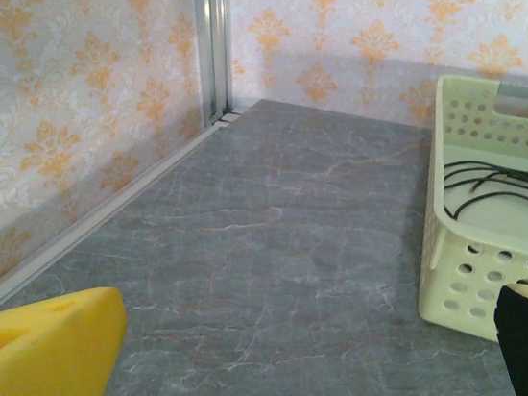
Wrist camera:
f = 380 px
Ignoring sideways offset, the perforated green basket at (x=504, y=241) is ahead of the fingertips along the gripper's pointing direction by 0.077 meters.
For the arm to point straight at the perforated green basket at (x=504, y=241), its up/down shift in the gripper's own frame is 0.038 meters down.
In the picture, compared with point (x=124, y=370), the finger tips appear higher.
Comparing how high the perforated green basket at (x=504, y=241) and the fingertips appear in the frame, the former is higher.
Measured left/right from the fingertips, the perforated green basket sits 0.094 meters to the right.
